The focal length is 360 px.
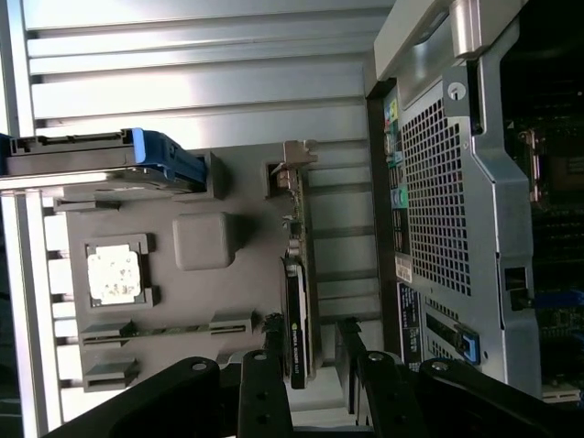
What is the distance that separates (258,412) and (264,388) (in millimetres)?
10

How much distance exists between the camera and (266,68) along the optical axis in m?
0.33

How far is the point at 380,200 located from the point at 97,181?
0.22m

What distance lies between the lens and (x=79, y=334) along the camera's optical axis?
0.967ft

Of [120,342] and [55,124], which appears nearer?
[120,342]

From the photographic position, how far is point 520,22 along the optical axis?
6.94 inches

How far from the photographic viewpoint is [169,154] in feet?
0.62

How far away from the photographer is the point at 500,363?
0.17 m

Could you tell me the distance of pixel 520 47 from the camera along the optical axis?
0.29 m

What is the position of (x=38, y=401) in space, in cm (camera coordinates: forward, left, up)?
(32.7, 23.4, -16.9)

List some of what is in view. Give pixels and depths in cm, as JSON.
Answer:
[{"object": "grey holder", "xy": [173, 302], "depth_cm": 31.9}, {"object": "gpu", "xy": [296, 322], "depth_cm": 24.8}]

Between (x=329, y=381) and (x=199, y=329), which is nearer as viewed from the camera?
(x=199, y=329)

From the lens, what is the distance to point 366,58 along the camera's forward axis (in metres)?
0.31

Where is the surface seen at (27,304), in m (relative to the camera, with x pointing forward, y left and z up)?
(0.325, 0.243, -0.079)

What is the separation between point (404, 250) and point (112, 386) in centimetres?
26.4

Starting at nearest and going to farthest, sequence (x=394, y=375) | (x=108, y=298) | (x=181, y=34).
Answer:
(x=394, y=375)
(x=108, y=298)
(x=181, y=34)

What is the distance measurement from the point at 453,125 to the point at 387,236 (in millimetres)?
136

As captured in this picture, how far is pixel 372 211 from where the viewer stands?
327 mm
